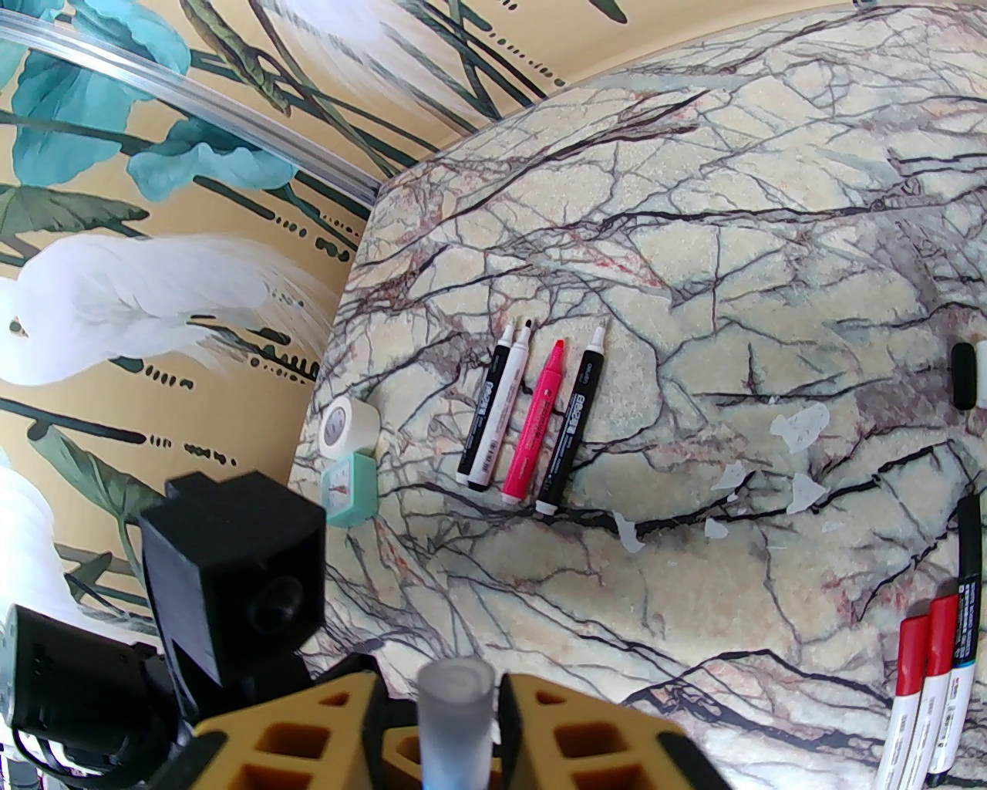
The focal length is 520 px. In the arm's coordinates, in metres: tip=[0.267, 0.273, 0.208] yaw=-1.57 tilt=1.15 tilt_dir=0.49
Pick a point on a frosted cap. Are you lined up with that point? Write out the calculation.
Frosted cap: pixel (456, 707)
Going straight down, the gripper lands at: (458, 657)
Gap right in the picture ≈ 0.001 m
Gap up in the picture ≈ -0.010 m
Picture right, in the arm's axes = (cos(yaw), sin(yaw)) = (cos(-1.57), sin(-1.57)) = (0.001, -1.000)
Picture up, in the arm's axes = (-sin(yaw), cos(yaw)) = (1.000, 0.001)
Move = gap right · picture right + gap up · picture up = 0.001 · (0.001, -1.000) + (-0.010) · (1.000, 0.001) = (-0.010, -0.001) m
Target = tip + move = (0.267, 0.273) + (-0.010, -0.001) = (0.257, 0.272) m
Distance to move = √((-0.010)² + (-0.001)²) = 0.010 m
Lined up (within 0.02 m)? 0.010 < 0.02, so yes
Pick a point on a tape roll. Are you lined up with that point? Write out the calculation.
Tape roll: pixel (347, 424)
Going straight down, the gripper lands at: (458, 657)
Gap right in the picture ≈ -0.336 m
Gap up in the picture ≈ 0.213 m
Picture right, in the arm's axes = (cos(yaw), sin(yaw)) = (cos(-1.57), sin(-1.57)) = (0.001, -1.000)
Picture up, in the arm's axes = (-sin(yaw), cos(yaw)) = (1.000, 0.001)
Move = gap right · picture right + gap up · picture up = -0.336 · (0.001, -1.000) + 0.213 · (1.000, 0.001) = (0.213, 0.336) m
Target = tip + move = (0.267, 0.273) + (0.213, 0.336) = (0.480, 0.609) m
Distance to move = √(0.213² + 0.336²) = 0.398 m
Lined up (within 0.02 m)? 0.398 ≥ 0.02, so no
